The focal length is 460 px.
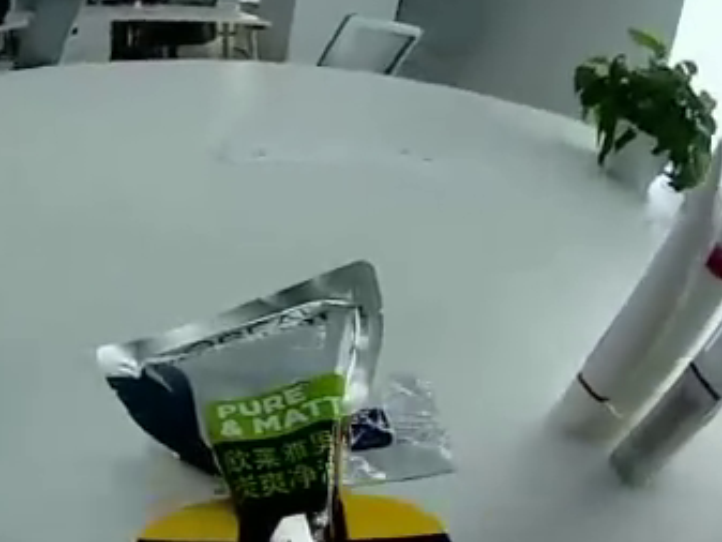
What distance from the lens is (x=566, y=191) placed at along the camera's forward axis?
66.1 centimetres

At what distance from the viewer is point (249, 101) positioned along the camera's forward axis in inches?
25.55

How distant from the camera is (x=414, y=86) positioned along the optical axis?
107.6 centimetres

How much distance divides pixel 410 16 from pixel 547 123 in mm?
2725

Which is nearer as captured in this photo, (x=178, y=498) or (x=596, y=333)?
(x=178, y=498)

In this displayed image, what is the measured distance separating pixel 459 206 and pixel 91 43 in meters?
2.034

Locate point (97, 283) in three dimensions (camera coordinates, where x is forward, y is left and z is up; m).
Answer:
(0.250, 0.165, -0.007)

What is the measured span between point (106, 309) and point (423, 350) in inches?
7.65

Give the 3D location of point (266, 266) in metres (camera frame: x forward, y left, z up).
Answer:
(0.308, 0.065, 0.003)

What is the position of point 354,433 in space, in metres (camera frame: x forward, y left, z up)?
(0.213, 0.002, -0.080)

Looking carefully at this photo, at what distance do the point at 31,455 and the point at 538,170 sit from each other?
0.761 meters

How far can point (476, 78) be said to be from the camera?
297.8 centimetres

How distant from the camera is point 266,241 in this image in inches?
13.23

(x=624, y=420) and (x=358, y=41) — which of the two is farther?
(x=358, y=41)

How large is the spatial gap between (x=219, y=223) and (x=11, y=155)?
0.274m

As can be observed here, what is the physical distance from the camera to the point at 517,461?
222 millimetres

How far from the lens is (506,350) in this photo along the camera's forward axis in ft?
0.981

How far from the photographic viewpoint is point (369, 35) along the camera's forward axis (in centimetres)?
113.8

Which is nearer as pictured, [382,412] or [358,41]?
[382,412]

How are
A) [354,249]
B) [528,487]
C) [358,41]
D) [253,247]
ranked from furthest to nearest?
[358,41]
[354,249]
[253,247]
[528,487]

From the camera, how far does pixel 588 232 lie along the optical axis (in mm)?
535

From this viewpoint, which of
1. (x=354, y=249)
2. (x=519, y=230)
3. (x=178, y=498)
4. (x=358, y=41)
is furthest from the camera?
(x=358, y=41)

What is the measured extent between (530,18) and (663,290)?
9.879ft
